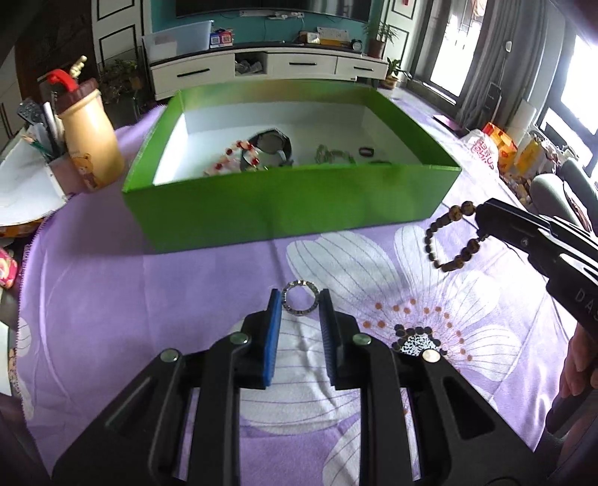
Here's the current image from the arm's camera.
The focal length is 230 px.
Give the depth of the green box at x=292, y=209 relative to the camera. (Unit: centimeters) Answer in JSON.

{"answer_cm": 16.4}

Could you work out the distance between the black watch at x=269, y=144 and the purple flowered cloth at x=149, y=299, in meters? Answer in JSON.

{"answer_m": 0.204}

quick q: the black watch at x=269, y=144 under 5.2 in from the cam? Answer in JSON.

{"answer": false}

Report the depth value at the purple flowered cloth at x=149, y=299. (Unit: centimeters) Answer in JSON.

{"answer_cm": 14.7}

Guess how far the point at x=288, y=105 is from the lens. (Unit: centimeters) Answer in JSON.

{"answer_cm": 28.3}

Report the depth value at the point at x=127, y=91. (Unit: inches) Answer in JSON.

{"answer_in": 41.5}

